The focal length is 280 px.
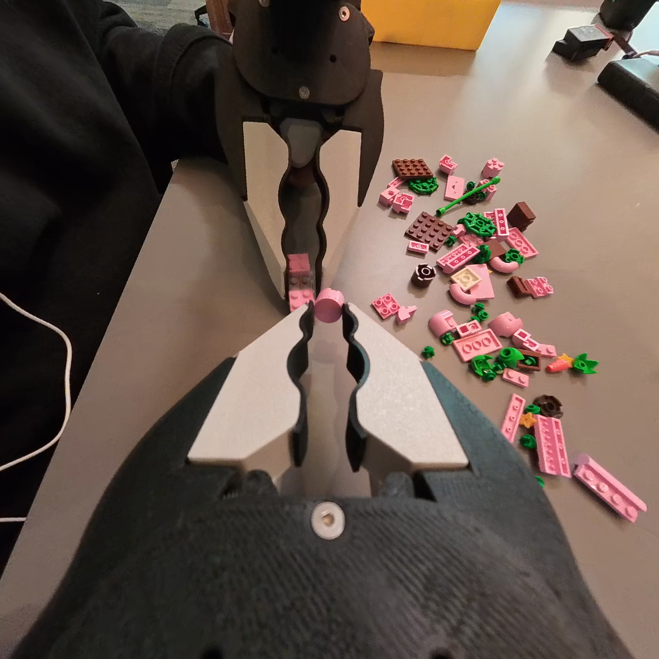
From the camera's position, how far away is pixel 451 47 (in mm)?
394

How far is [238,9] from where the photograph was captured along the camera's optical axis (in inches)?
5.40

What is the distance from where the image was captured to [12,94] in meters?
0.157

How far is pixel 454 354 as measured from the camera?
7.67 inches

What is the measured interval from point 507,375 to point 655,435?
96 mm

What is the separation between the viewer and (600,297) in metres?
0.221

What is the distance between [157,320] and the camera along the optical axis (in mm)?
194

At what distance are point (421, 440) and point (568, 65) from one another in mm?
606

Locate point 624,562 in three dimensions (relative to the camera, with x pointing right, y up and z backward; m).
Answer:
(0.156, -0.124, -0.147)

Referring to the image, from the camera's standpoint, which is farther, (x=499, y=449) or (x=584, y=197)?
(x=584, y=197)

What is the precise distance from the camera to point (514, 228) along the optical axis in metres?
0.245

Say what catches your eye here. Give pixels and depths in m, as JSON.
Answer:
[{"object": "round pink brick", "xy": [328, 307], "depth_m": 0.151}, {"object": "yellow box", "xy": [428, 21], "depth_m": 0.370}]

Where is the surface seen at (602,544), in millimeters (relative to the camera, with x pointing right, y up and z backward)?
(148, -116, -150)

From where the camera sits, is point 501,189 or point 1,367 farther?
point 501,189

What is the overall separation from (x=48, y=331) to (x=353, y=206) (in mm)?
206

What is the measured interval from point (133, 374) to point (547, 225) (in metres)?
0.357

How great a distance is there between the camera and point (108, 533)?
0.168 ft
